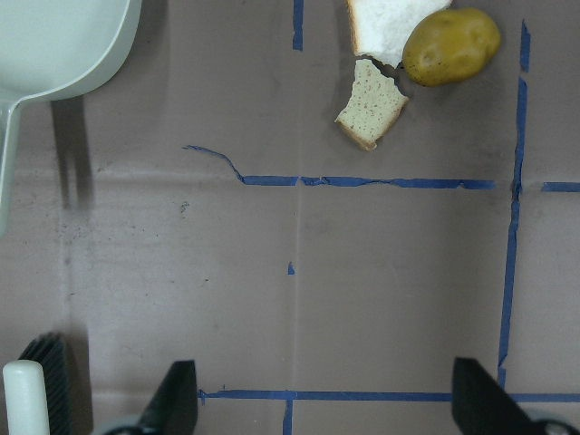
What does the arm have to do, in the gripper's frame, to bring its fingertips to the dustpan?

left: 24.7 cm; up: 20.1 cm; forward: 29.3 cm

Where does the yellow-brown potato sit laterally compared with the fingertips?

right: 13.6 cm

Please tell me the depth of the yellow-brown potato as seen from the camera.

about 38.4 cm

Need the vertical delta between the gripper's pointing axis and the yellow-brown potato in gripper coordinates.

up: 19.1 cm

